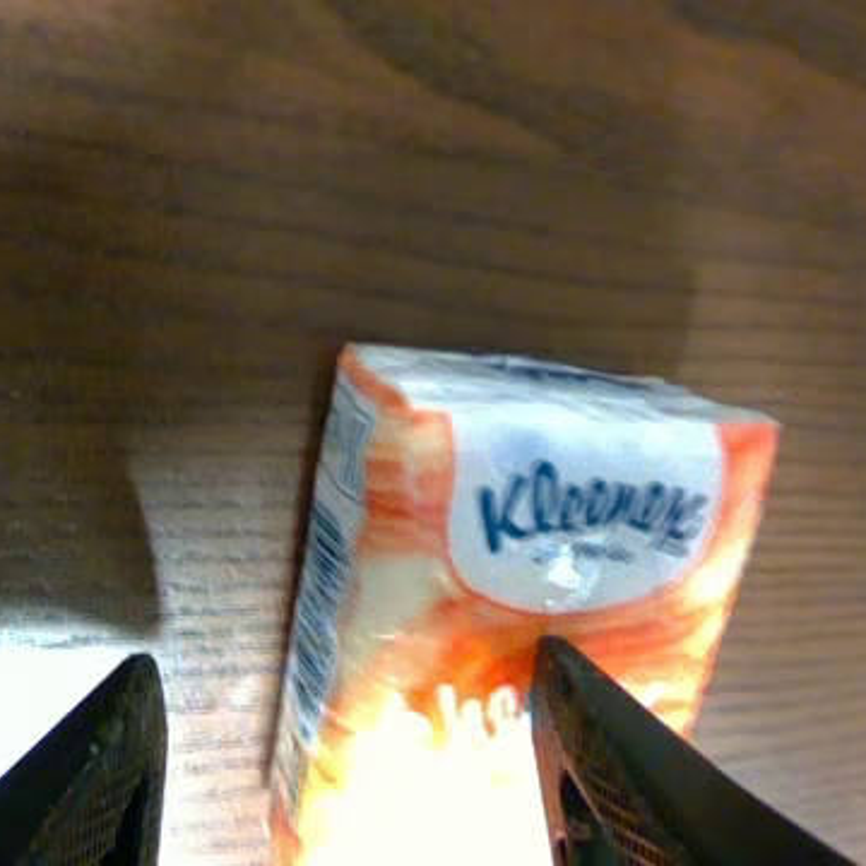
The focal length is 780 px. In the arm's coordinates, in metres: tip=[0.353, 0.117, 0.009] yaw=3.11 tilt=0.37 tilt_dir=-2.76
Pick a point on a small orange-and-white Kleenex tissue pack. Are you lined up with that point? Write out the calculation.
Small orange-and-white Kleenex tissue pack: at (537, 503)
Going straight down, the gripper lands at: (327, 715)
Offset right in the image ≈ 0.020 m
Offset up in the image ≈ 0.029 m
Image right, in the arm's axes = (cos(yaw), sin(yaw)) = (cos(3.11), sin(3.11)) = (-1.000, 0.032)
Image up, in the arm's axes = (-sin(yaw), cos(yaw)) = (-0.032, -1.000)
Move = offset right × image right + offset up × image up = 0.020 × (-1.000, 0.032) + 0.029 × (-0.032, -1.000) = (-0.021, -0.028) m
Target = tip + move = (0.353, 0.117) + (-0.021, -0.028) = (0.332, 0.089) m
Length of the move = √((-0.021)² + (-0.028)²) = 0.035 m
Lined up (within 0.02 m)? 0.035 ≥ 0.02, so no
